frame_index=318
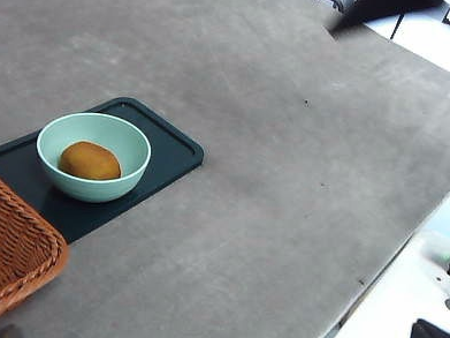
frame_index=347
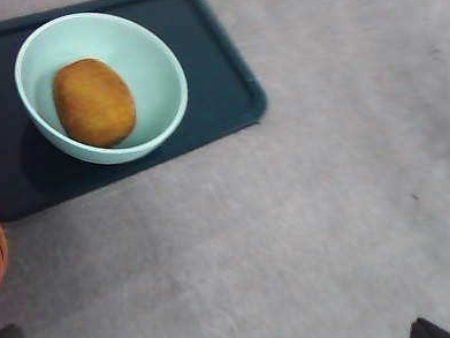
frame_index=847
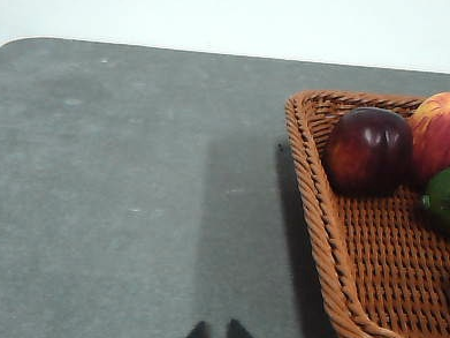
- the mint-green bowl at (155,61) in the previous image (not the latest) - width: 13 cm
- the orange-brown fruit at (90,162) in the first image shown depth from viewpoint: 57 cm
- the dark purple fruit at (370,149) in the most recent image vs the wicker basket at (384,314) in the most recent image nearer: The wicker basket
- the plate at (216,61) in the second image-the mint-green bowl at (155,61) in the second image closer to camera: The mint-green bowl
